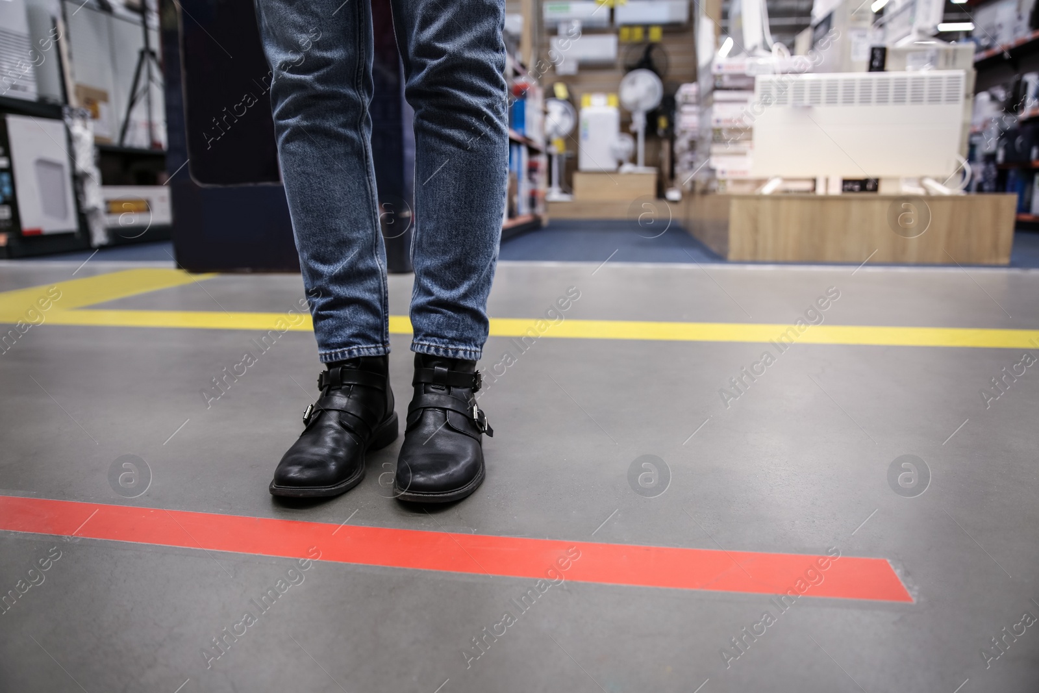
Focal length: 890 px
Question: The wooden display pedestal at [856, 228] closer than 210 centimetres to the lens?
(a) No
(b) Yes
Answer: (a) No

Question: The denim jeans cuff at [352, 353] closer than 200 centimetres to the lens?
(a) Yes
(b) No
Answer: (a) Yes

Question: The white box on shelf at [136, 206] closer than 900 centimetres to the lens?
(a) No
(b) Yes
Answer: (b) Yes

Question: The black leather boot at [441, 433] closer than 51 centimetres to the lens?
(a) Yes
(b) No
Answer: (b) No

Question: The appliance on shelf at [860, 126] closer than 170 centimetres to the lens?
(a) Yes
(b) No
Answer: (b) No

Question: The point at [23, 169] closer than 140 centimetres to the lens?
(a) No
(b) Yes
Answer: (a) No

